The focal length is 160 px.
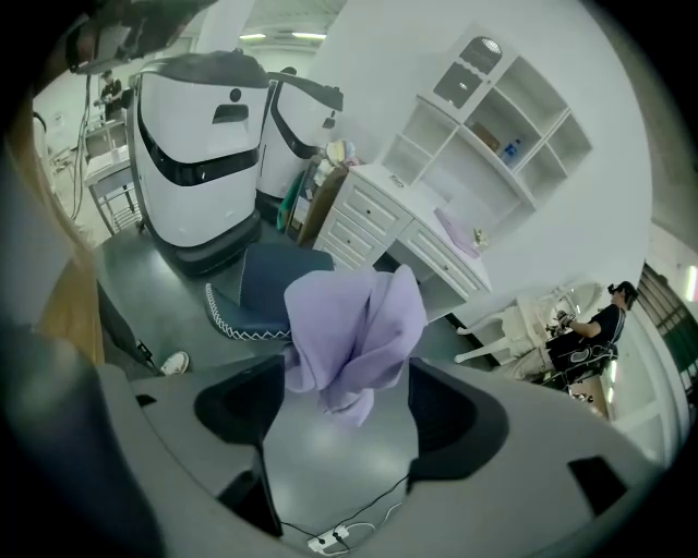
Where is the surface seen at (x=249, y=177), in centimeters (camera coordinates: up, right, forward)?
(53.7, -52.2, 73.0)

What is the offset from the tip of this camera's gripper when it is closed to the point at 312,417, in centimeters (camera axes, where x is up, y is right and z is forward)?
(-76.5, -19.1, 67.1)

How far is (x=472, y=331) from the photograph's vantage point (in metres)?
1.524

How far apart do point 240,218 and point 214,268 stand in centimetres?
37.1

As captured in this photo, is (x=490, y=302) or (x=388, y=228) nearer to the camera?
(x=388, y=228)

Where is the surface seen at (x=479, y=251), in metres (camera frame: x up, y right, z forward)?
(0.191, 0.972, 1.013)

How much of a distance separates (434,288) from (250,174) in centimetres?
142.5

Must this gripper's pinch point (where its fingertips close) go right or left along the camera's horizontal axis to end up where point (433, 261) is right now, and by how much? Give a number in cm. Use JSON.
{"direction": "right", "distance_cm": 47.7}

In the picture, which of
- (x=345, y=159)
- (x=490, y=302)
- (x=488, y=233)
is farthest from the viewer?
(x=490, y=302)

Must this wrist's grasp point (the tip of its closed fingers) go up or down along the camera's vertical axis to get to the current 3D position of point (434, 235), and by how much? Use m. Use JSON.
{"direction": "up", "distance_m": 0.260}

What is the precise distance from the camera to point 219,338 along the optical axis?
29.08 inches

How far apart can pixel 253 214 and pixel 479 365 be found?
110.76 inches

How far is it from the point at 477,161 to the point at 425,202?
21.08 inches

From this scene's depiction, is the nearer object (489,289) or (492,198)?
(489,289)

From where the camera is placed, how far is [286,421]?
711 millimetres

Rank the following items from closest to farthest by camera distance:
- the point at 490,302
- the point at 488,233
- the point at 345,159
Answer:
the point at 345,159 < the point at 488,233 < the point at 490,302

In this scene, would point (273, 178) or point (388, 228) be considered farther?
point (273, 178)

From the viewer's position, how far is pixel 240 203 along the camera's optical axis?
0.803 m

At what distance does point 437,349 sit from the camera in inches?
55.68

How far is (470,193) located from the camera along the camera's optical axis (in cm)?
100.2

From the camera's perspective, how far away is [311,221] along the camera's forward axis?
1.136m

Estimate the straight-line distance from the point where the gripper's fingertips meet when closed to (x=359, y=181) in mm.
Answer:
849

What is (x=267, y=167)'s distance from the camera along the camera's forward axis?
98.7cm

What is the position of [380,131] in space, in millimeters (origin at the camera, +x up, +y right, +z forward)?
(1187, 271, 1069)

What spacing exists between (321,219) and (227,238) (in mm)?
662

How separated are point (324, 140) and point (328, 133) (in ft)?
0.208

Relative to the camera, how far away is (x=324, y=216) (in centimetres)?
120.1
